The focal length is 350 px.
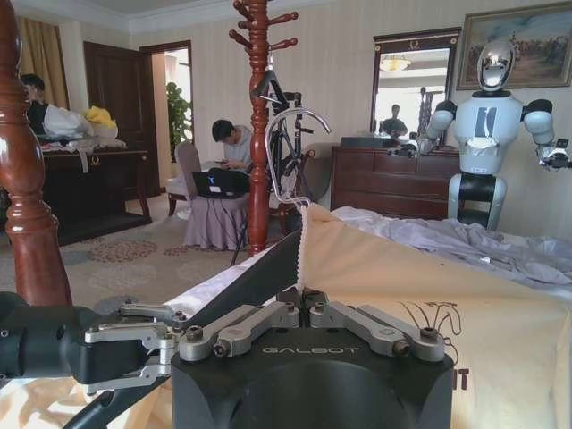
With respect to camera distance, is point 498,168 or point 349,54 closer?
point 498,168

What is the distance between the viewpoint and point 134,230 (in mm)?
3547

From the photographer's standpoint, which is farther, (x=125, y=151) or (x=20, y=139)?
(x=125, y=151)

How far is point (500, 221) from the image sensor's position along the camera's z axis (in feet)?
10.360

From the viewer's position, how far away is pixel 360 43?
341.2cm

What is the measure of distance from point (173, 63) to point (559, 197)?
4.716 m

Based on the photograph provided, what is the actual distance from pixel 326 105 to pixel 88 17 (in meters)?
3.182

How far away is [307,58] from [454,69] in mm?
1451

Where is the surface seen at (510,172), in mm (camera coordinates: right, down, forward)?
(2001, -392, 3042)

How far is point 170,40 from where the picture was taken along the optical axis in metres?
4.530

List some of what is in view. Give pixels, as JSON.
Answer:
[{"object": "hanger", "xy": [255, 280]}]

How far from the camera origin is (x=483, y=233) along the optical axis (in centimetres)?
125.1

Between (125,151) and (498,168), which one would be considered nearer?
(498,168)

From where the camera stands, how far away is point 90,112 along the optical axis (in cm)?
325.8

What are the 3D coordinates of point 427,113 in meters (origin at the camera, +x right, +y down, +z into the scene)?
(1.346, -0.953, 3.228)

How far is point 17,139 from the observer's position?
0.659 metres

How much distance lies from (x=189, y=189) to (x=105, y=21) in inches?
121.46

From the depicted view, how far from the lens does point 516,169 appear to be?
9.896 ft
